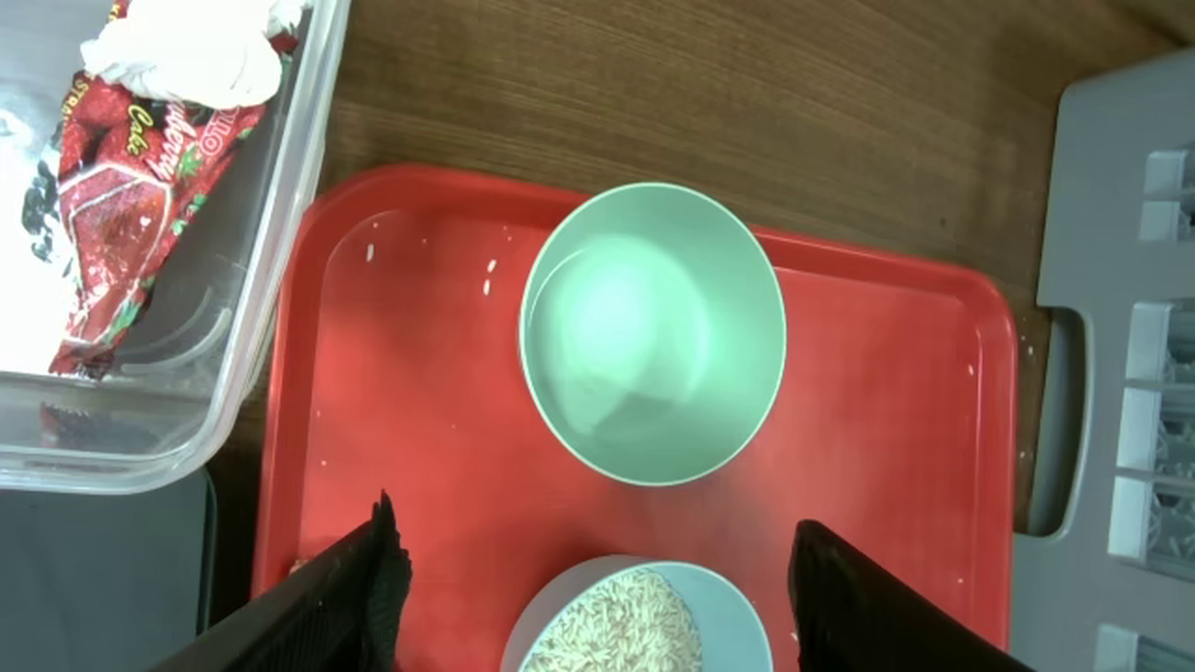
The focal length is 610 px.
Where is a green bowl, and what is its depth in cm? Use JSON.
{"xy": [654, 338], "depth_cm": 29.1}
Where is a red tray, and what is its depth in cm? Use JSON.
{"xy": [878, 456], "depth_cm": 34.6}
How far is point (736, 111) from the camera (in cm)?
31.8
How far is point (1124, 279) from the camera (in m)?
0.367
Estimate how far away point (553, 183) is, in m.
0.277
